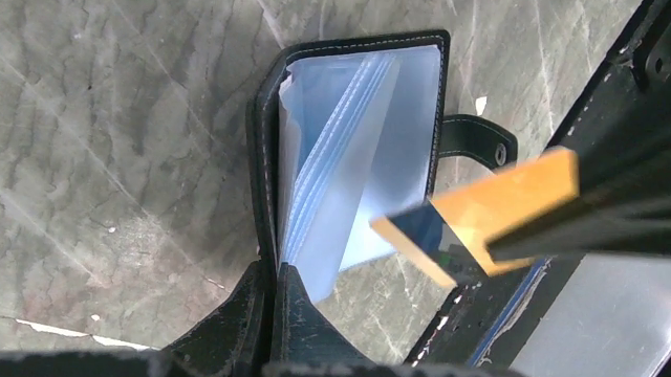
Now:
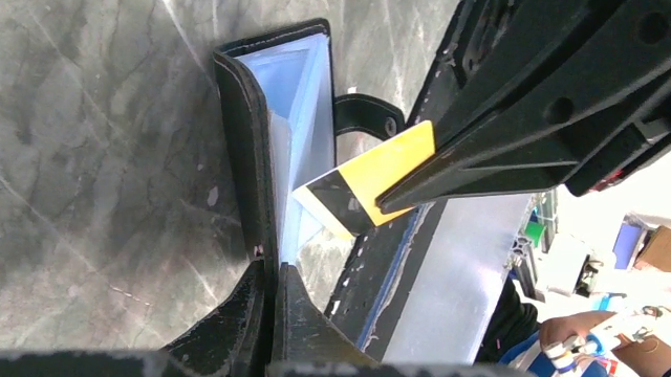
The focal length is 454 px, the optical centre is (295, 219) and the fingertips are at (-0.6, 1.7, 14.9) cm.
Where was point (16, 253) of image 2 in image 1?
[127, 243]
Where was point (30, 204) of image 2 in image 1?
[140, 204]
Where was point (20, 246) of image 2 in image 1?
[131, 238]
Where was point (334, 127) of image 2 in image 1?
[435, 148]
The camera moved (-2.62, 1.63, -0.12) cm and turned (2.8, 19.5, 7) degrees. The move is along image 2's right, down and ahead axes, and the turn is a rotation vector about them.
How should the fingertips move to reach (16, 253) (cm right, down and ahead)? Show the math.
In image 1: (127, 243)
Lens distortion: small
With the camera's turn undone = (127, 243) rotated by (-2.8, -19.5, -7) degrees = (-77, 309)
Disparity in x = -77 - 16 = -93 px
Pixels from centre = -77 - 295 = -372 px
Depth = (focal length * move right - pixels from centre * move ahead) / disparity = (454 * (-2.62) - (-372) * (-0.12)) / (-93) = (-1189.48 - 44.64) / (-93) = -1234.12 / (-93) = 13.3 cm
Right of the camera = (x - centre x) * depth / focal length = (16 - 295) * 13.3 / 454 = -8.2 cm
Down from the camera = (y - centre y) * depth / focal length = (253 - 219) * 13.3 / 454 = 1.0 cm
Offset = (right, down, depth) - fingertips = (-8.2, 1.0, 13.3) - (-0.6, 1.7, 14.9) = (-7.6, -0.7, -1.6) cm
Between the fingers? no
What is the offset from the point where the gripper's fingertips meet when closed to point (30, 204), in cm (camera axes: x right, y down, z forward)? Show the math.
In image 1: (140, 204)
Lens distortion: small
With the camera's turn undone = (140, 204) rotated by (-2.8, -19.5, -7) degrees = (-63, 259)
Disparity in x = -63 - 30 = -93 px
Pixels from centre = -63 - 295 = -358 px
Depth = (focal length * move right - pixels from centre * move ahead) / disparity = (454 * (-2.62) - (-358) * (-0.12)) / (-93) = (-1189.48 - 42.96) / (-93) = -1232.44 / (-93) = 13.3 cm
Right of the camera = (x - centre x) * depth / focal length = (30 - 295) * 13.3 / 454 = -7.8 cm
Down from the camera = (y - centre y) * depth / focal length = (204 - 219) * 13.3 / 454 = -0.4 cm
Offset = (right, down, depth) - fingertips = (-7.8, -0.4, 13.3) - (-0.6, 1.7, 14.9) = (-7.2, -2.1, -1.6) cm
Between the fingers? no
